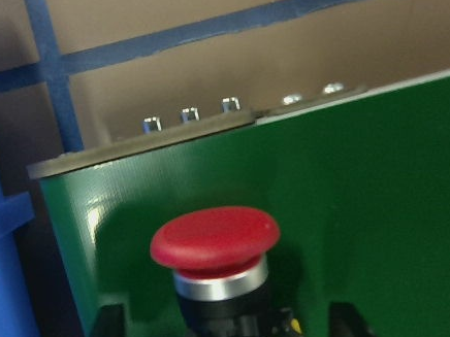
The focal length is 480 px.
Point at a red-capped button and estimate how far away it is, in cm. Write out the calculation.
Location: (216, 240)
Edges: (151, 253), (279, 232)
Size in pixels = √((279 − 151)² + (253 − 232)²) = 130 px
True size ≈ 4.2 cm
Depth = focal length × true size / size in pixels = 480 × 4.2 / 130 = 15.5 cm
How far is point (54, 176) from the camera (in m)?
0.175
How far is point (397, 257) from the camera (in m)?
0.172
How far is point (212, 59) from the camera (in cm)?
23.8
